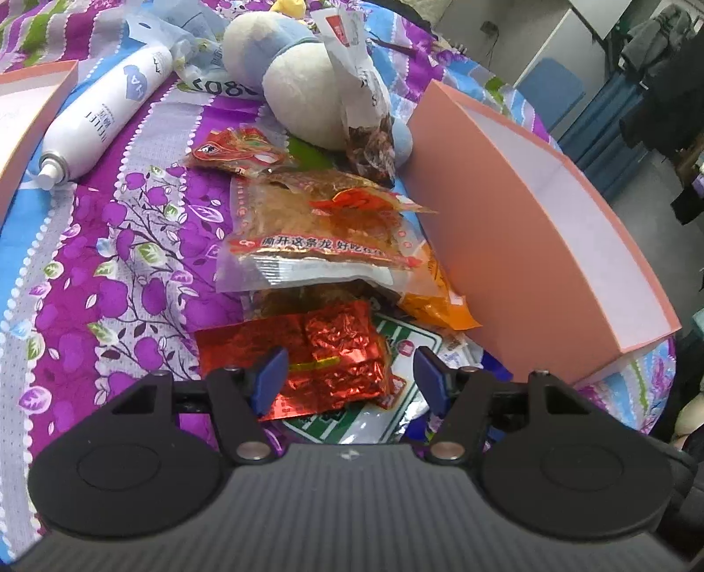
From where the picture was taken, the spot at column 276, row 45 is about 27 centimeters away.
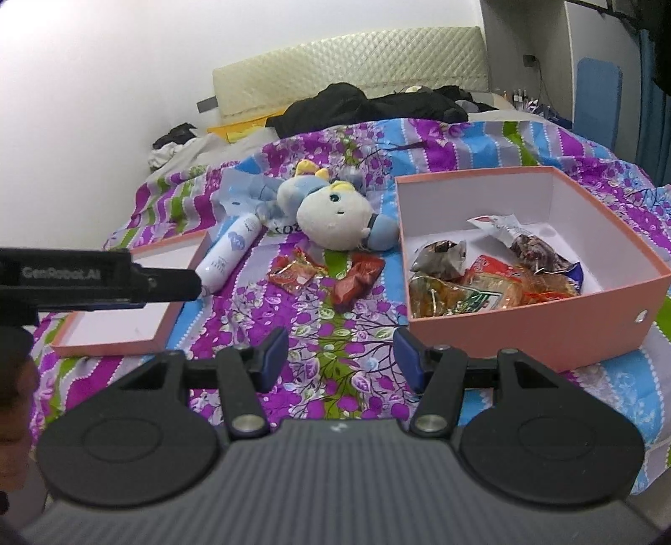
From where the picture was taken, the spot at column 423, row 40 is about 156 centimeters away.
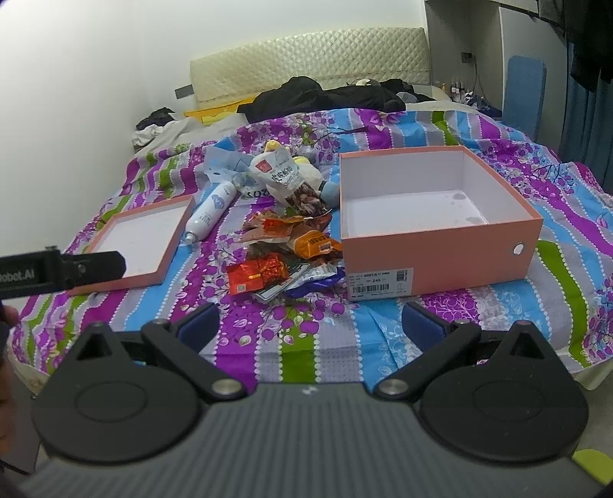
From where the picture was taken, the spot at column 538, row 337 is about 6 centimeters away.
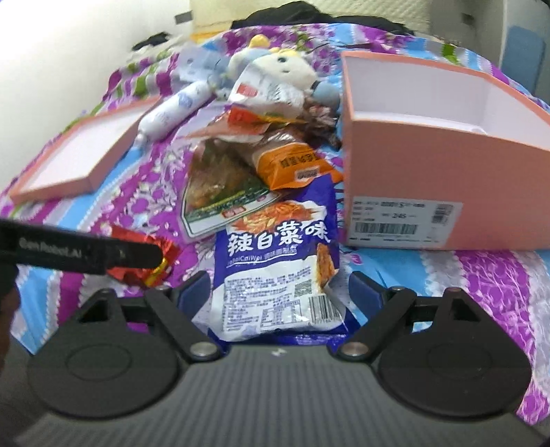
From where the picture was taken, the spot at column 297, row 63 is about 37 centimeters away.
